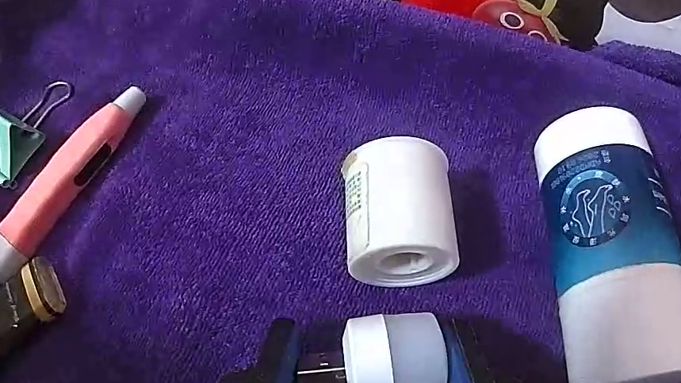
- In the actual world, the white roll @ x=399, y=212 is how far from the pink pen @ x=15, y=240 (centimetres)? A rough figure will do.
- 13 cm
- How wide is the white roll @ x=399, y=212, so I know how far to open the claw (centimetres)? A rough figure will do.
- 3 cm
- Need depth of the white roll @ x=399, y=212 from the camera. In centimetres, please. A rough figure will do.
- 12 cm
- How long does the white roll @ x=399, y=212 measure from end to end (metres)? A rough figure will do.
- 0.04 m
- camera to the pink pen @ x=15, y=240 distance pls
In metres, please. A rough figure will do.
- 0.13 m
